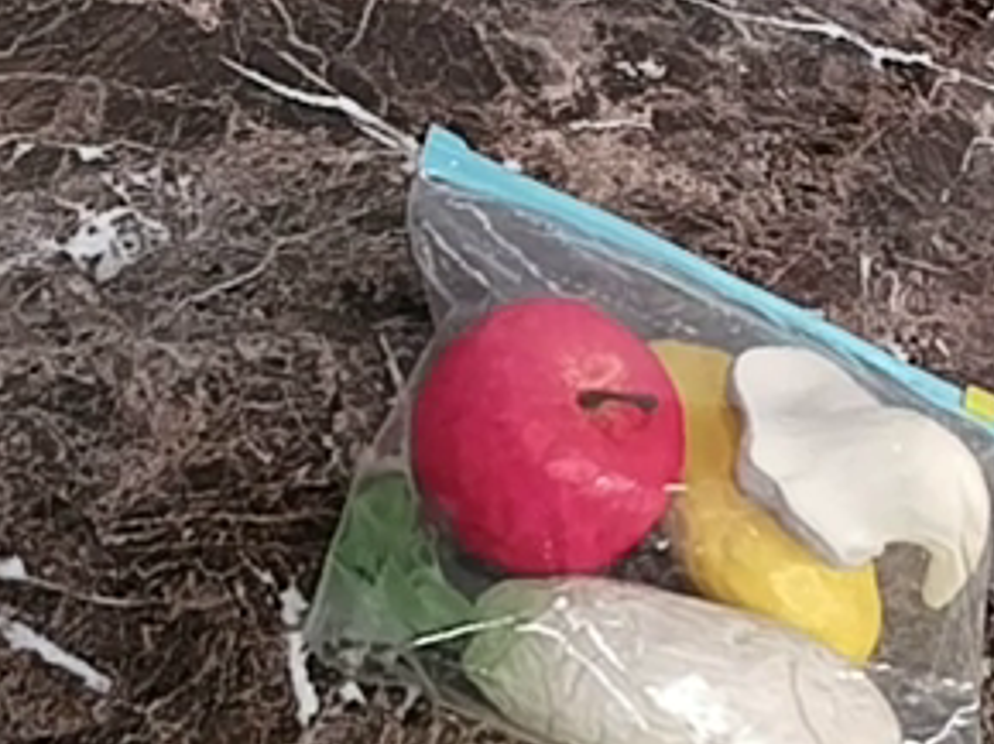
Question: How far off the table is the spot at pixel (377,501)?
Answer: about 2.6 cm

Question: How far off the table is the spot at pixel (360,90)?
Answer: about 0.0 cm

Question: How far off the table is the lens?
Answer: about 30.1 cm

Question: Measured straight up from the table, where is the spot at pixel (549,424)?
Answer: about 6.5 cm

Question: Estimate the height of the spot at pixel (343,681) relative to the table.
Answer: about 0.0 cm

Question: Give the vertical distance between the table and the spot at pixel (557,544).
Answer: about 4.6 cm

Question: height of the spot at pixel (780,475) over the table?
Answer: about 7.7 cm

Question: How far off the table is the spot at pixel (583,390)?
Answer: about 6.7 cm

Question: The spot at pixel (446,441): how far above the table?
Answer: about 4.5 cm

